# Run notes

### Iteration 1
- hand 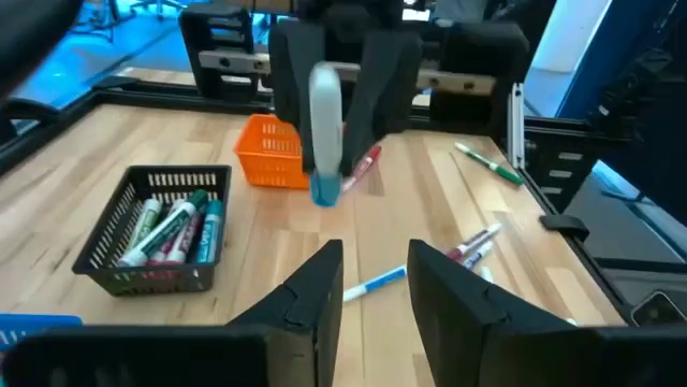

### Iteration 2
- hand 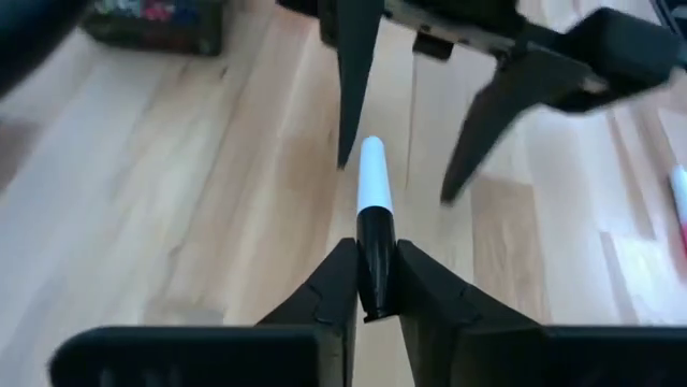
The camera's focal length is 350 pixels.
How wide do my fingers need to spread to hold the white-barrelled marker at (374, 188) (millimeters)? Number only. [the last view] 11
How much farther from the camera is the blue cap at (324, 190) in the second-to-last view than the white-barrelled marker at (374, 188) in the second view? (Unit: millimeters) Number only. 37
